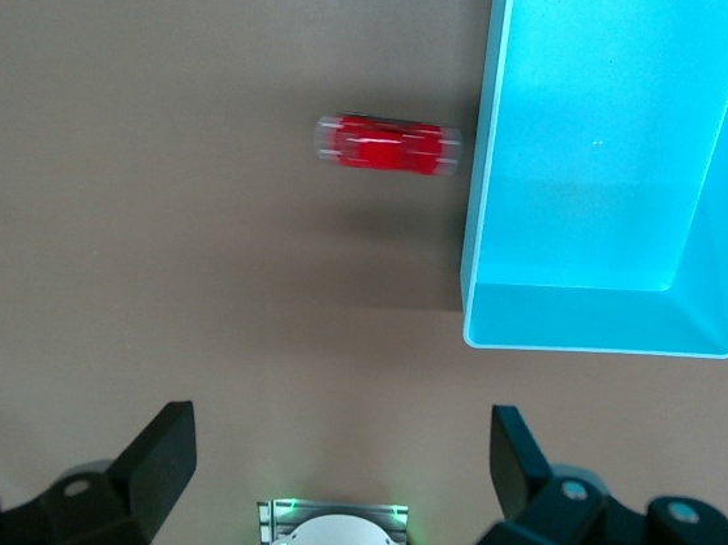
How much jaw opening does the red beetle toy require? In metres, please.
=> 0.045 m.
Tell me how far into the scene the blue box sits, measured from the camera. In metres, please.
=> 0.477 m.
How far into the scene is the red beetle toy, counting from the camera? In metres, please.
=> 0.431 m.
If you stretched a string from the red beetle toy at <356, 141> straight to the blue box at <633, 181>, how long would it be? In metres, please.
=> 0.267 m.
